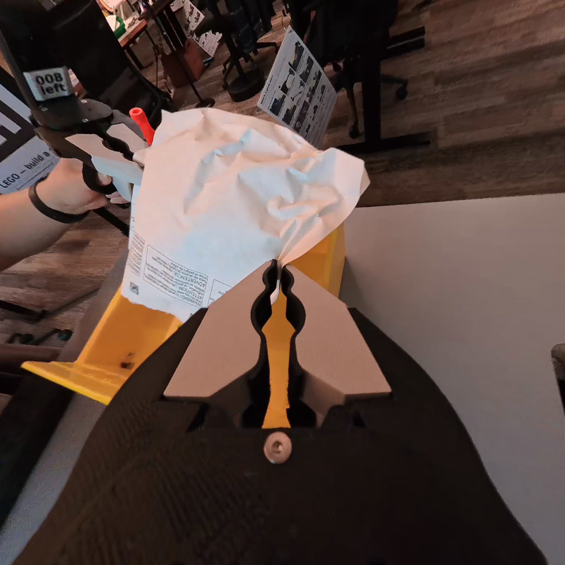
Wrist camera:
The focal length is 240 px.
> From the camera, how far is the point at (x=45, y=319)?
1689 mm
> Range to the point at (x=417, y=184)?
1160 mm
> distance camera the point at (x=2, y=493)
268 mm
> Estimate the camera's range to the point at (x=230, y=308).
95 mm
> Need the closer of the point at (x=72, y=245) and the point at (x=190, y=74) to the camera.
the point at (x=72, y=245)
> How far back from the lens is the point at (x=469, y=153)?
1142 mm
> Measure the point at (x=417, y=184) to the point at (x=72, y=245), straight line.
2669 mm
